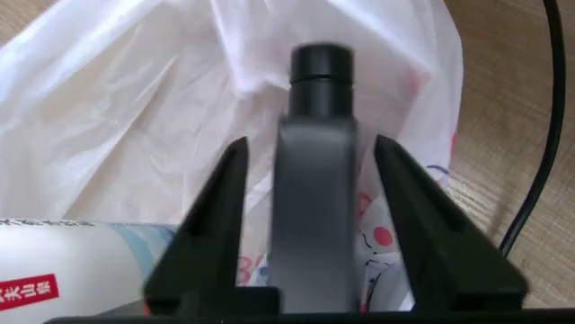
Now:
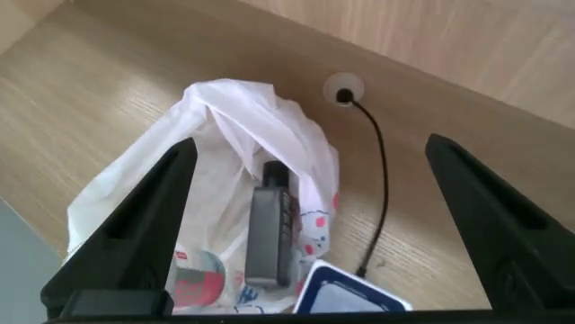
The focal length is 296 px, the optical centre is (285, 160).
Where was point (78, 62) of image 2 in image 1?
out of view
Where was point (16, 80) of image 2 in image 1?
out of view
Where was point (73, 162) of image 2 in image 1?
out of view
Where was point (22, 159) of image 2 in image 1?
out of view
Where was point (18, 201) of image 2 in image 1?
out of view
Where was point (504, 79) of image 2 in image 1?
out of view
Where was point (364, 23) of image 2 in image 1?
out of view
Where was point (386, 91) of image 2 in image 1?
out of view
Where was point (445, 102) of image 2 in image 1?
out of view
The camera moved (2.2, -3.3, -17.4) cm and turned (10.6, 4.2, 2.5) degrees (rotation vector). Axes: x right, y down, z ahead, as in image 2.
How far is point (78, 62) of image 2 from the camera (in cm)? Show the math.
Match in image 1: out of view, so can't triangulate
Depth ≈ 52.9 cm
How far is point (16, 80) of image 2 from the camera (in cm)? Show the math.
Match in image 1: out of view, so can't triangulate
Depth ≈ 52.1 cm
